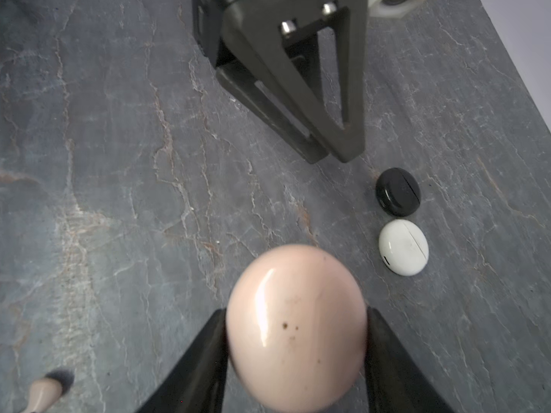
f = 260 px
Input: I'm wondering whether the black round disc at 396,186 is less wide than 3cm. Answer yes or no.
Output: No.
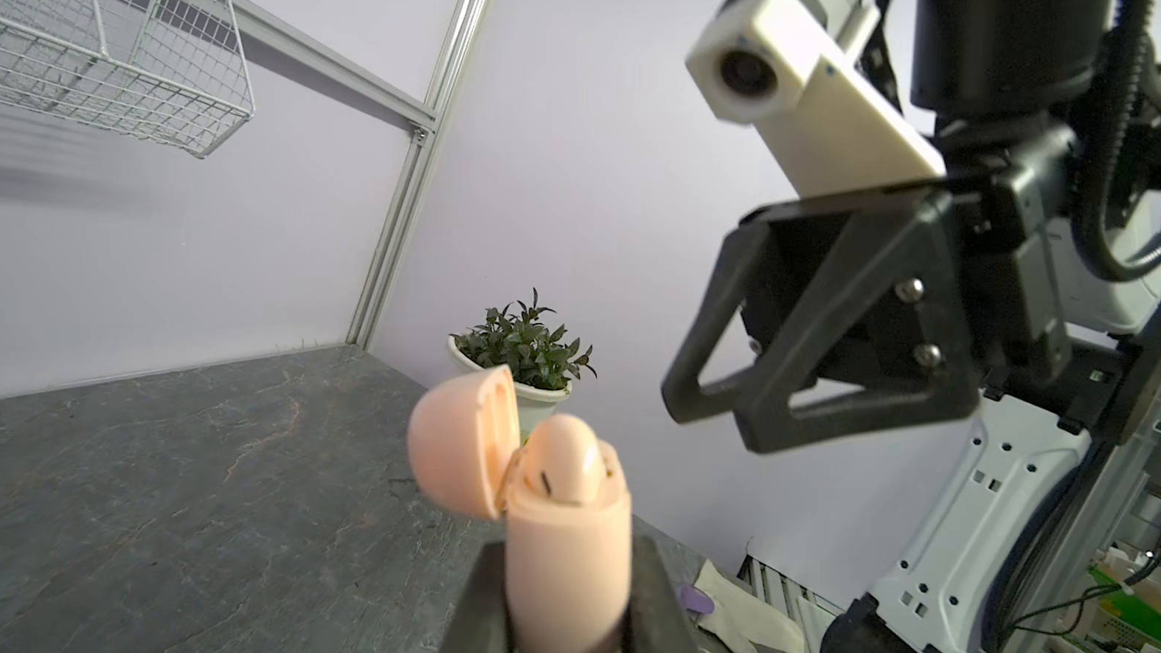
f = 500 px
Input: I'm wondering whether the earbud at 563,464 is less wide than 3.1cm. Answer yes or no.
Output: Yes.
